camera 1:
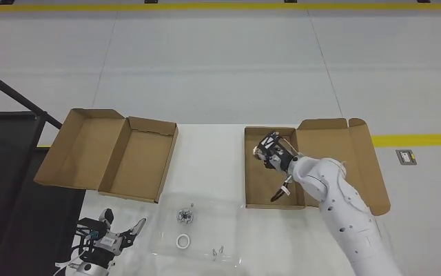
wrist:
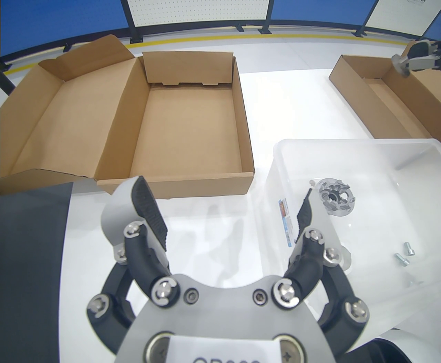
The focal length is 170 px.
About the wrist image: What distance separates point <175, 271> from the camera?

Roughly 0.2 m from the viewpoint.

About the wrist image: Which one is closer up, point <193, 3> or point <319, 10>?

Pretty sure it's point <193, 3>.

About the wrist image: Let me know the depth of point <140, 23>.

I'd say 1.3 m.

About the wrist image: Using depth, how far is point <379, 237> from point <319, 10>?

I'd say 2.3 m.

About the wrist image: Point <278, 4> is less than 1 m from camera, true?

No.

